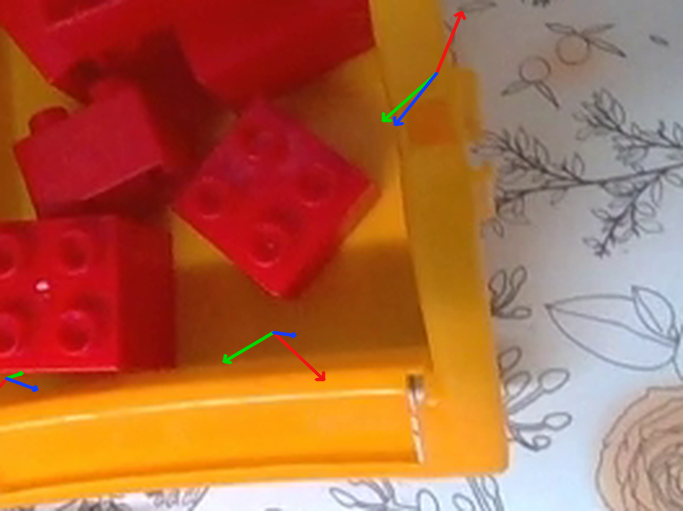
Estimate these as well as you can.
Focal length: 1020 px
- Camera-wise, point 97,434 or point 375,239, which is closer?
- point 97,434
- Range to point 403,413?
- roughly 190mm
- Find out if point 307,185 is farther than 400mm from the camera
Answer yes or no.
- no
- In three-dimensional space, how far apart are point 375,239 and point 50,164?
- roughly 73mm
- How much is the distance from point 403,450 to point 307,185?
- roughly 57mm
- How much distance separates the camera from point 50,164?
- roughly 210mm
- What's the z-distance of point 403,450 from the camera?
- roughly 197mm
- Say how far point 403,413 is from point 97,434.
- roughly 60mm
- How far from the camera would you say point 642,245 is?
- roughly 224mm
